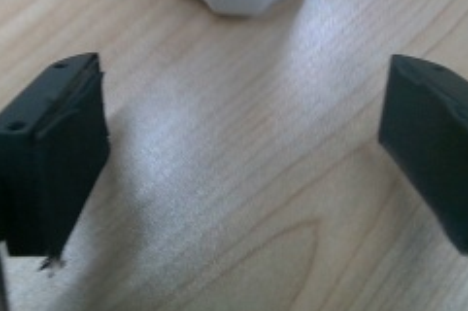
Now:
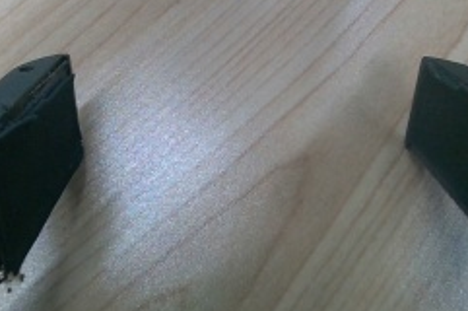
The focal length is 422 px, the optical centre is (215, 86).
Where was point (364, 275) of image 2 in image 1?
out of view
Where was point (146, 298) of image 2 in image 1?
[282, 228]
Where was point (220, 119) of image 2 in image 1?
[335, 82]
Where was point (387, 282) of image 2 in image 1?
out of view
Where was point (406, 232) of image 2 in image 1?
out of view
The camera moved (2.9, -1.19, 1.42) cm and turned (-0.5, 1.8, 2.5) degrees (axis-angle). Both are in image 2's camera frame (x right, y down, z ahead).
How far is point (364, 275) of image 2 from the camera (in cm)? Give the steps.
Match in image 1: out of view, so can't triangulate
Estimated depth ≈ 9.1 cm
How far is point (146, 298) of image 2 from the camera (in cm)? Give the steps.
Match in image 1: (282, 228)
Lens distortion: small
Without the rotation = (282, 228) rotated by (0.5, -1.8, -2.5) degrees = (274, 221)
Parallax in x = 274 − 146 = 128 px
Pixels from centre = 274 − 215 = 59 px
Depth = (focal length × move right − pixels from centre × move ahead) / parallax = (422 × 2.9 − 59 × 1.42) / 128 = (1223.8 − 83.78) / 128 = 1140.02 / 128 = 8.9 cm
